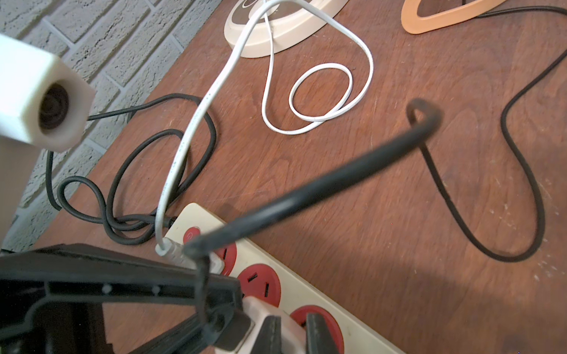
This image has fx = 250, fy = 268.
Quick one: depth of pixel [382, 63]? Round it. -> about 0.25 metres
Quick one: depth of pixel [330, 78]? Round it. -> about 0.27 metres
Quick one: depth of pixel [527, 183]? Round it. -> about 0.14 metres
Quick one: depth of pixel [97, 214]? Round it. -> about 0.34 metres
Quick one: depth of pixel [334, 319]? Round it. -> about 0.13 metres
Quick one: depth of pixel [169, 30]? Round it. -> about 0.55 metres
